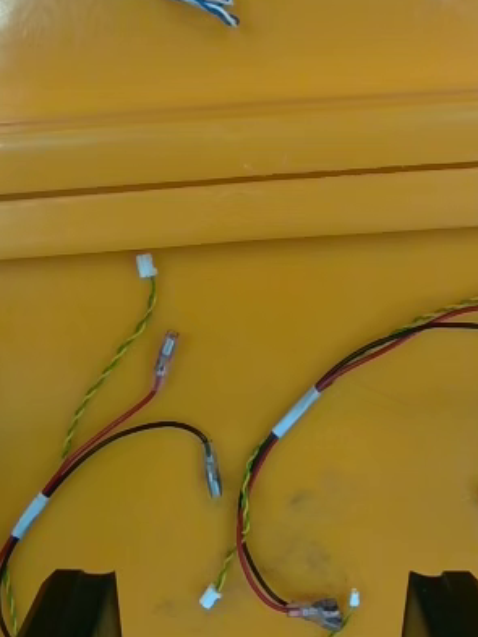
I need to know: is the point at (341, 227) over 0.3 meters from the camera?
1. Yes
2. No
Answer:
2
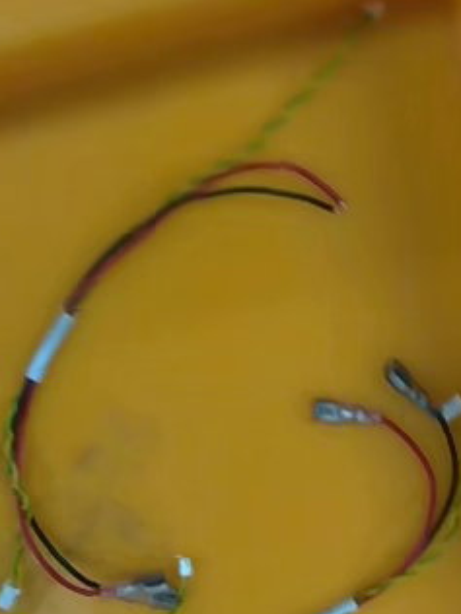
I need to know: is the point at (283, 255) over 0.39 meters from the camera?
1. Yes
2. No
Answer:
2
